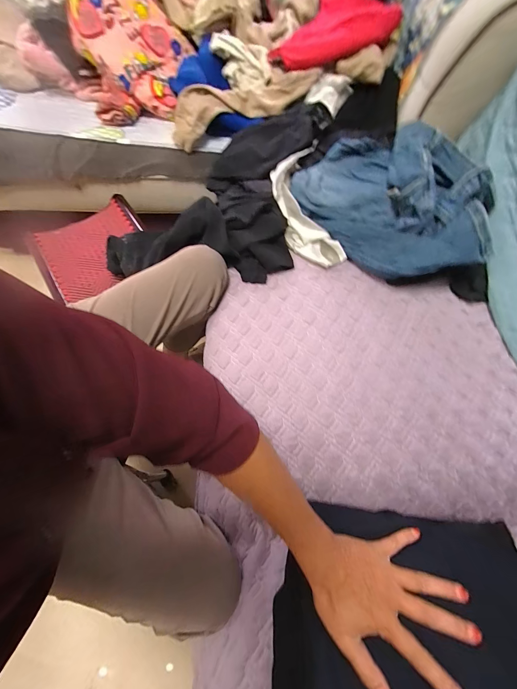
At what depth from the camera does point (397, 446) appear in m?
0.42

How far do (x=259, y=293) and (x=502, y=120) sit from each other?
1.874ft

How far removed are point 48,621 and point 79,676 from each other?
0.14 meters

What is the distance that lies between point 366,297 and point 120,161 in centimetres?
77.8

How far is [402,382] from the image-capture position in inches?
18.27

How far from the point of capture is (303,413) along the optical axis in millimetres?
456

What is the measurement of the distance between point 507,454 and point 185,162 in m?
0.96

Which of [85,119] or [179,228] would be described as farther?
[85,119]

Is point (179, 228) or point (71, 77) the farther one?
point (71, 77)

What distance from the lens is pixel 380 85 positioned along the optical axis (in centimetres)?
71.1

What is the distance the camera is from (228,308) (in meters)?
0.57

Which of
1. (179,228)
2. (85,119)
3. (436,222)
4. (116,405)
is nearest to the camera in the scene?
(116,405)

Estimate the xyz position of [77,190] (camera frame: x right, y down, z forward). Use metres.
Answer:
(-0.540, -0.461, 0.804)

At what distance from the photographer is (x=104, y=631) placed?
65.3cm

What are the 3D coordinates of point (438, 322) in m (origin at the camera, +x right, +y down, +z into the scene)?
(0.342, -0.042, 0.511)

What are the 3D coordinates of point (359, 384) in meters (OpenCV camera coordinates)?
(0.174, 0.069, 0.462)

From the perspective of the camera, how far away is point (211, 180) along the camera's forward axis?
0.72 metres

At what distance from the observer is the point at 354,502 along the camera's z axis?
0.41 m

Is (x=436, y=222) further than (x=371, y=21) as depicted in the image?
No

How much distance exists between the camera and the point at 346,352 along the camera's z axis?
19.14 inches

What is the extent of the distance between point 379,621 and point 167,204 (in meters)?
1.01

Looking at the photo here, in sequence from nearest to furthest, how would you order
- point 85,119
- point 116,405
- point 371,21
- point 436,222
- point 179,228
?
point 116,405 → point 436,222 → point 179,228 → point 371,21 → point 85,119

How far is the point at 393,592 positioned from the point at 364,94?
1.04 metres
